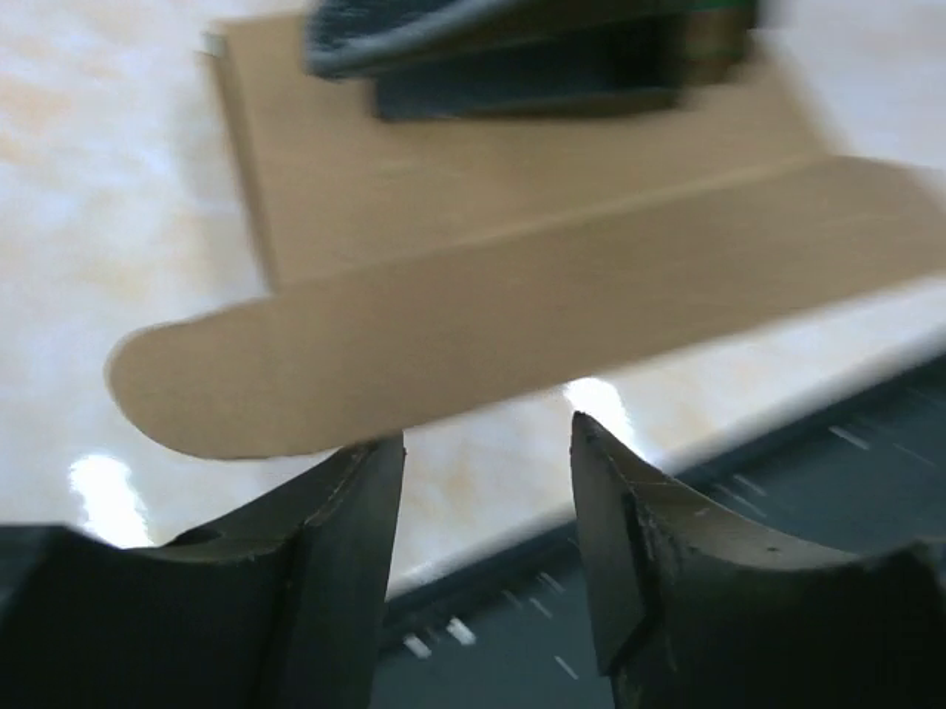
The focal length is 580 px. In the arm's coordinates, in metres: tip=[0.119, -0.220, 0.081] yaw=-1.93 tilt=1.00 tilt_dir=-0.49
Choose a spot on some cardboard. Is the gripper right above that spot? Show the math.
Cardboard: pixel (461, 265)
Where the gripper would land: (448, 426)
Gap right in the picture ≈ -0.006 m, ignoring height (the point only appears right of the landing spot because of the viewpoint)
Gap up in the picture ≈ 0.044 m
Picture right, in the arm's axes = (cos(yaw), sin(yaw)) = (cos(-1.93), sin(-1.93)) = (-0.352, -0.936)
Picture up, in the arm's axes = (-sin(yaw), cos(yaw)) = (0.936, -0.352)
Move = gap right × picture right + gap up × picture up = -0.006 × (-0.352, -0.936) + 0.044 × (0.936, -0.352) = (0.043, -0.010) m
New position = tip + move = (0.119, -0.220) + (0.043, -0.010) = (0.162, -0.230) m
Length of the move = √(0.043² + (-0.010)²) = 0.044 m
Lined up (within 0.02 m)? 0.044 ≥ 0.02, so no
